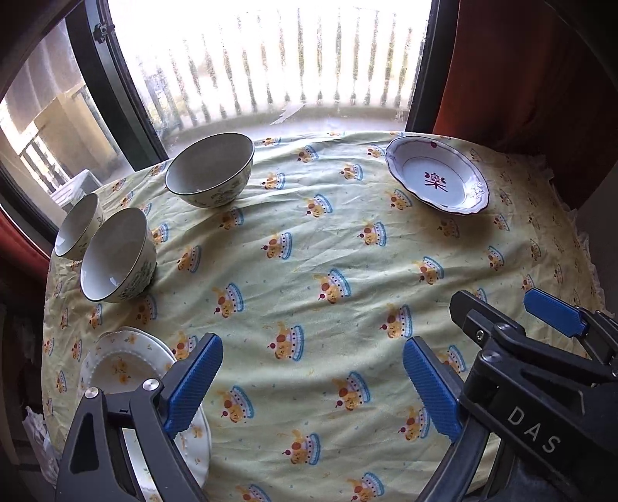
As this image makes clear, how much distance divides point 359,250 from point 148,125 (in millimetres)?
638

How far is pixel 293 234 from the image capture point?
287mm

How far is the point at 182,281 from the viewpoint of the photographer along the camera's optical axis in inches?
10.34

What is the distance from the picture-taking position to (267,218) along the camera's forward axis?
0.30 metres

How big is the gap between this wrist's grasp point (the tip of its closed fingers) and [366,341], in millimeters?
122

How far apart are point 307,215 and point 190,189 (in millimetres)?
168

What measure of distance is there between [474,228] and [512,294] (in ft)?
0.37

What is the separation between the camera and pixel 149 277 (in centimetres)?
23.5

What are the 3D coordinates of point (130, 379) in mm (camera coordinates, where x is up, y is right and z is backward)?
(-125, -208, -192)

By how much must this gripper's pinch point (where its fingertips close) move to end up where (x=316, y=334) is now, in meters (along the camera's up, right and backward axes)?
(-0.031, 0.005, -0.106)

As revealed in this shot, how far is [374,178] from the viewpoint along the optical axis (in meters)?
0.33

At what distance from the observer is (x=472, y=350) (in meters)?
0.22

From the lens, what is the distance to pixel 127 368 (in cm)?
19.2

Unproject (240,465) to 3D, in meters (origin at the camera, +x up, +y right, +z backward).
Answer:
(-0.199, -0.073, -0.174)

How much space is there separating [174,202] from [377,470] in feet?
1.48

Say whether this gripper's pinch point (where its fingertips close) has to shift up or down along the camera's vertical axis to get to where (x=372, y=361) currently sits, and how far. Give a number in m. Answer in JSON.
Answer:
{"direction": "down", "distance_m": 0.056}

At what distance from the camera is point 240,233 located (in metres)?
0.29

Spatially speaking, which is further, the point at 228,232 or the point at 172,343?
the point at 228,232

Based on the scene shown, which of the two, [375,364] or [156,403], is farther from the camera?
[375,364]

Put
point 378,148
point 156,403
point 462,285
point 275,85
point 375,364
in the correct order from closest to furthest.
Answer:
point 156,403 → point 375,364 → point 462,285 → point 378,148 → point 275,85

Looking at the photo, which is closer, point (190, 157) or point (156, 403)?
point (156, 403)

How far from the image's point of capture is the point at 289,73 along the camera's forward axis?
422 millimetres

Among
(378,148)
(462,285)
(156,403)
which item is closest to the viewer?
(156,403)

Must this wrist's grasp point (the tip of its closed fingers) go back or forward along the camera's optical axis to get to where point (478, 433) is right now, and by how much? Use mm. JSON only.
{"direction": "back", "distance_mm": 84}

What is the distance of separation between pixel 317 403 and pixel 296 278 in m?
0.14

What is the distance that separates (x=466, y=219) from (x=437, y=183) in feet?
0.24

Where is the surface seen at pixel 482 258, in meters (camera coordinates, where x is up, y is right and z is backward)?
(0.015, 0.234, -0.264)
